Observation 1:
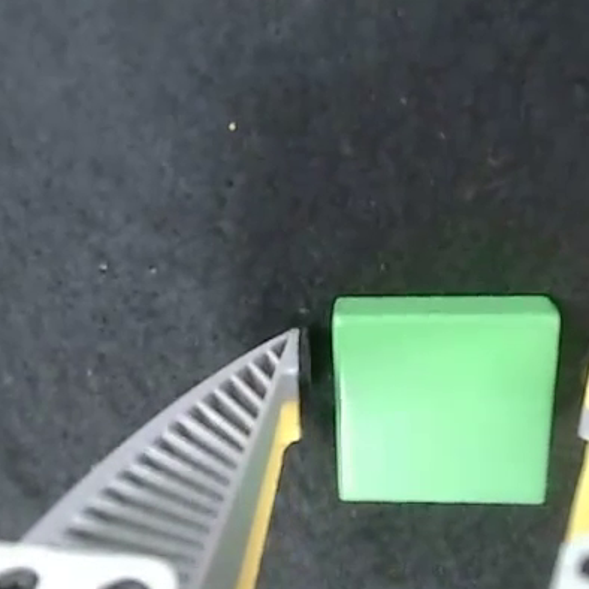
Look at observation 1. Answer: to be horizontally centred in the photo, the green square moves left.
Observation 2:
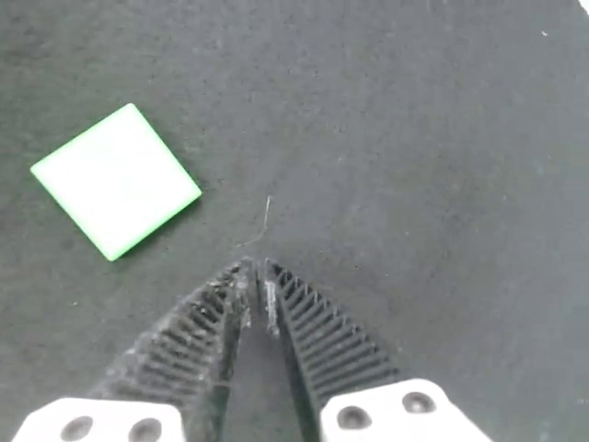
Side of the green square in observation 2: left.
